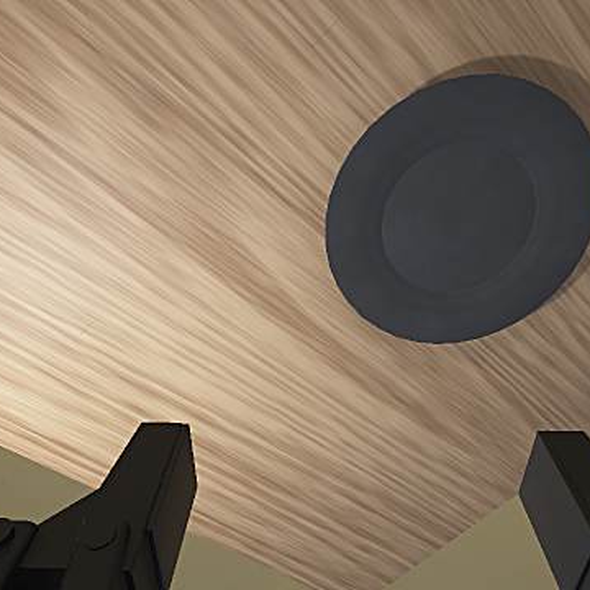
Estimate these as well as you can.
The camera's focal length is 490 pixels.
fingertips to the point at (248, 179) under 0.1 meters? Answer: No.
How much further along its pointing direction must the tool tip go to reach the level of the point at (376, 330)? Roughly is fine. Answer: ~0.31 meters.
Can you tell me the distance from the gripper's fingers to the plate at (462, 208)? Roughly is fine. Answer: ~0.34 meters.
